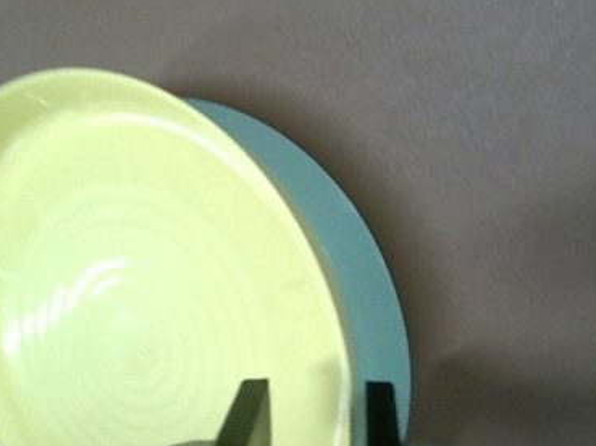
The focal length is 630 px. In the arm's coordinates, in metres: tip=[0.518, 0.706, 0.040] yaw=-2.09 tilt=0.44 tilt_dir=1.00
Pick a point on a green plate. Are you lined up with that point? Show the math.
Green plate: at (365, 288)
Where the gripper would land: (351, 393)
Offset right in the picture ≈ -0.004 m
Offset up in the picture ≈ 0.027 m
Picture right, in the arm's axes = (cos(yaw), sin(yaw)) = (cos(-2.09), sin(-2.09)) = (-0.496, -0.868)
Picture up, in the arm's axes = (-sin(yaw), cos(yaw)) = (0.868, -0.496)
Move = offset right * picture right + offset up * picture up = -0.004 * (-0.496, -0.868) + 0.027 * (0.868, -0.496) = (0.025, -0.010) m
New position = tip + move = (0.518, 0.706) + (0.025, -0.010) = (0.543, 0.696) m
Distance to move = sqrt(0.025^2 + (-0.010)^2) = 0.027 m
Lined up (within 0.02 m)? 0.027 >= 0.02, so no
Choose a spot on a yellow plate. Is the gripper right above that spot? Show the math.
Yellow plate: at (117, 304)
Where the gripper would land: (351, 393)
Offset right in the picture ≈ -0.105 m
Offset up in the picture ≈ 0.011 m
Picture right, in the arm's axes = (cos(yaw), sin(yaw)) = (cos(-2.09), sin(-2.09)) = (-0.496, -0.868)
Picture up, in the arm's axes = (-sin(yaw), cos(yaw)) = (0.868, -0.496)
Move = offset right * picture right + offset up * picture up = -0.105 * (-0.496, -0.868) + 0.011 * (0.868, -0.496) = (0.062, 0.086) m
New position = tip + move = (0.518, 0.706) + (0.062, 0.086) = (0.580, 0.792) m
Distance to move = sqrt(0.062^2 + 0.086^2) = 0.106 m
Lined up (within 0.02 m)? 0.106 >= 0.02, so no
